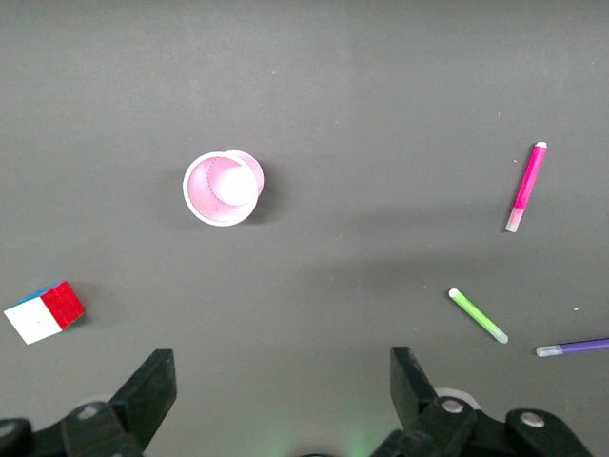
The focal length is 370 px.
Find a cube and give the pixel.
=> (44, 310)
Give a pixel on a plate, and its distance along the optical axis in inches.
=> Plate not visible.
